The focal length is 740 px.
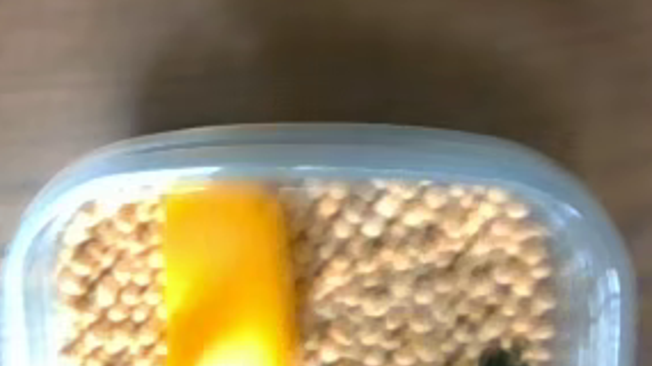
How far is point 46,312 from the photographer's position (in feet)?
0.649

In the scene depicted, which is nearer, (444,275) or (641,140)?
(444,275)

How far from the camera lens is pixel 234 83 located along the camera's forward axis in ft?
0.821

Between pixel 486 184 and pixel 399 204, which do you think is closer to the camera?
pixel 486 184

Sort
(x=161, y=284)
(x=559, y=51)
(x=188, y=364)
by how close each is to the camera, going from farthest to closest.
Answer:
(x=559, y=51) > (x=161, y=284) > (x=188, y=364)

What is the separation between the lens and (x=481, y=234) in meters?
0.217

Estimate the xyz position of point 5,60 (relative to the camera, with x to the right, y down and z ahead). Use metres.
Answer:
(-0.113, -0.043, 0.247)

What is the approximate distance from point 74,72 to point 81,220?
77mm

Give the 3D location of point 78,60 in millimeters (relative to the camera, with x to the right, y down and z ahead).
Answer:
(-86, -43, 248)

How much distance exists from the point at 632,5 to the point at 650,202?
6.4 cm

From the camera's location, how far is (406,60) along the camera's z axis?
0.249 m

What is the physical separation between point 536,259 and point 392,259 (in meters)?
0.039

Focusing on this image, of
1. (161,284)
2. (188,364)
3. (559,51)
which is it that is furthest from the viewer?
(559,51)

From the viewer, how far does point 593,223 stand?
0.623 feet

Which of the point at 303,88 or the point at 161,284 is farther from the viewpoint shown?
the point at 303,88

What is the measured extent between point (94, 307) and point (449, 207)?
0.103m

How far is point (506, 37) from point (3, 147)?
0.176 metres

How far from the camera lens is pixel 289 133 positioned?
0.189m

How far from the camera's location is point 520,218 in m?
0.214

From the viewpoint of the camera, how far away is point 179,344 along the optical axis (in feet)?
0.585

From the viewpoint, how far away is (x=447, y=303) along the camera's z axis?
22.1 cm

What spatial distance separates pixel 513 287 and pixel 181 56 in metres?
0.127

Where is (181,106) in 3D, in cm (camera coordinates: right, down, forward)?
(-5.0, -2.6, 25.2)
